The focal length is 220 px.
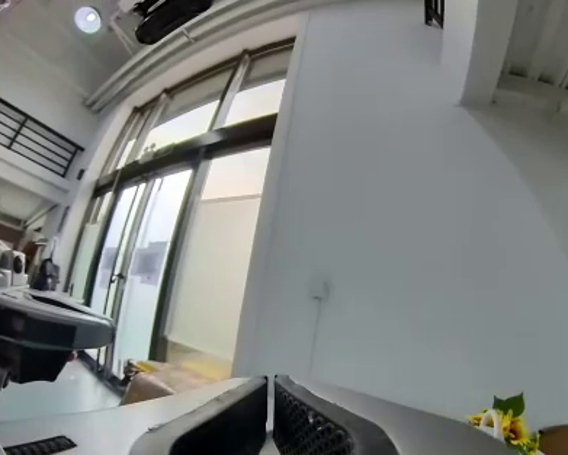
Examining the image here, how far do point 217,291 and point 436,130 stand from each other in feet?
5.52

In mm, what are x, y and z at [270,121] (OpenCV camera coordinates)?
(-101, -903, 1827)

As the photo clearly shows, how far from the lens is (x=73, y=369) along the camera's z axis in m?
1.52

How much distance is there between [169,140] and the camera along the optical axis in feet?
8.88

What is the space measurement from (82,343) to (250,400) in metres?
0.16

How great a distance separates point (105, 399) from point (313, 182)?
2.58m

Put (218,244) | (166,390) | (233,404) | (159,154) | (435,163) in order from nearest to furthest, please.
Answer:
(233,404)
(166,390)
(435,163)
(218,244)
(159,154)

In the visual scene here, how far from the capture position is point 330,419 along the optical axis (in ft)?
0.18

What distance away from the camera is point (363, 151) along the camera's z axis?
1.13m

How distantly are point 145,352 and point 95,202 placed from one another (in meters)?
3.04

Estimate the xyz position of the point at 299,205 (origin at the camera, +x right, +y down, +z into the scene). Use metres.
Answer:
(0.082, -0.113, 1.141)

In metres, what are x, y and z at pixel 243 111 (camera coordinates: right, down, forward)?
(-0.419, -1.270, 2.289)

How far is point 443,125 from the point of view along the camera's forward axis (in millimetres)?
1027

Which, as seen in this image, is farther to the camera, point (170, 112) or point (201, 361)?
point (170, 112)

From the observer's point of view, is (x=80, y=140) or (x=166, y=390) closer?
(x=166, y=390)

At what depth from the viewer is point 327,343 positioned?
818mm

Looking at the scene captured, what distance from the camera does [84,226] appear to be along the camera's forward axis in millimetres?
2923

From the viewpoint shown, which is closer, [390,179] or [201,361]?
[390,179]

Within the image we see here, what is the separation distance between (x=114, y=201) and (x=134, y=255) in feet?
4.06

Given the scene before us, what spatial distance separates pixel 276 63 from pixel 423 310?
3.10 metres

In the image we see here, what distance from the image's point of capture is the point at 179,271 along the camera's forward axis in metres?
1.71

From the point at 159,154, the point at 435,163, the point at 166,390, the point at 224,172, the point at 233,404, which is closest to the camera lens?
the point at 233,404

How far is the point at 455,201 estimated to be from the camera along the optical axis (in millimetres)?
864
